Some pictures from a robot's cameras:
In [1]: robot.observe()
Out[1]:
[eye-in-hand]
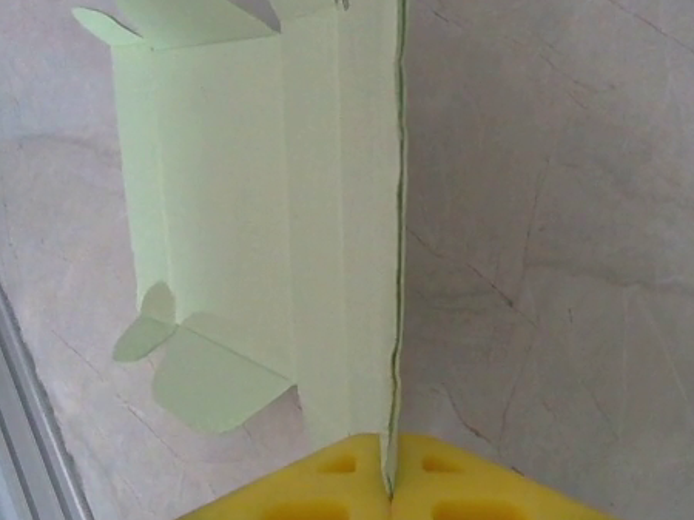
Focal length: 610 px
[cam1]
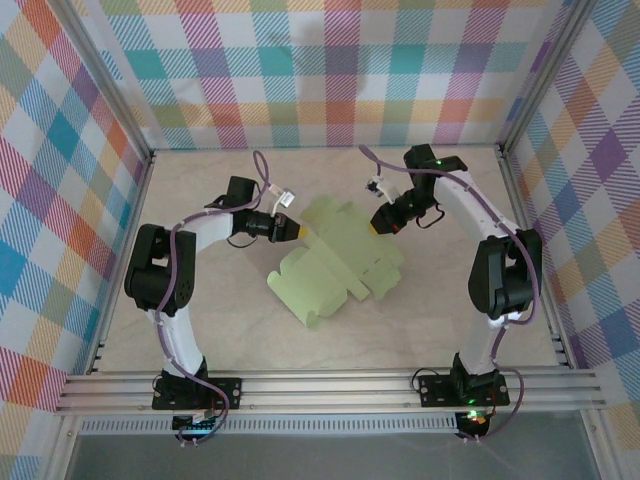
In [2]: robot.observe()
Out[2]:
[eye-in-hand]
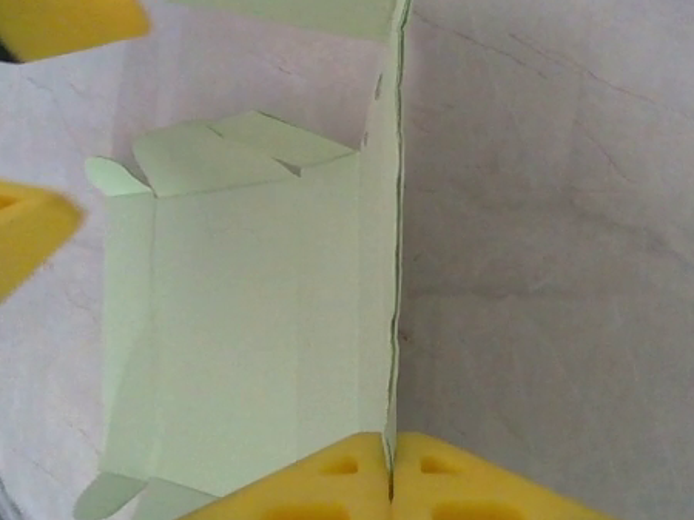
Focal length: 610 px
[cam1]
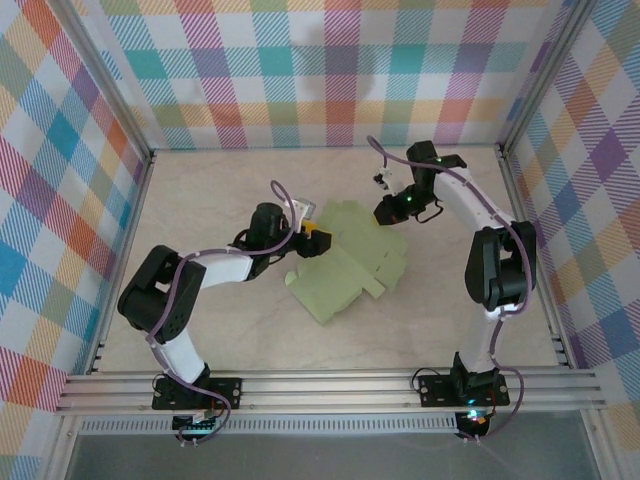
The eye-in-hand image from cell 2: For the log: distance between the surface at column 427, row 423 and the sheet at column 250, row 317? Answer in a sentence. The sheet at column 250, row 317 lies at a distance from the surface at column 427, row 423 of about 3.6 inches.
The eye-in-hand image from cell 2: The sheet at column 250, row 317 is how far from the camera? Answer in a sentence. The z-distance from the camera to the sheet at column 250, row 317 is 10.8 inches.
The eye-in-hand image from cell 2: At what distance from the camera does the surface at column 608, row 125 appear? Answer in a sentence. The surface at column 608, row 125 is at a depth of 7.6 inches.
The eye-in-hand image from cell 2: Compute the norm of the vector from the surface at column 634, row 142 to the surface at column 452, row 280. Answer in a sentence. Measured point to point, the surface at column 634, row 142 and the surface at column 452, row 280 are 3.1 inches apart.
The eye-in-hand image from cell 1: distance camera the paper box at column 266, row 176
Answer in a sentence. The camera is separated from the paper box at column 266, row 176 by 9.5 inches.
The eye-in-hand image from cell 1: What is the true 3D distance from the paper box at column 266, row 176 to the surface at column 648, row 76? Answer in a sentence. A straight line from the paper box at column 266, row 176 to the surface at column 648, row 76 would be 5.8 inches long.
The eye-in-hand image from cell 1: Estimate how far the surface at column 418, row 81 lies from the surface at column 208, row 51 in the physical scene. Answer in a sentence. Taking depth into account, the surface at column 208, row 51 and the surface at column 418, row 81 are 3.5 inches apart.
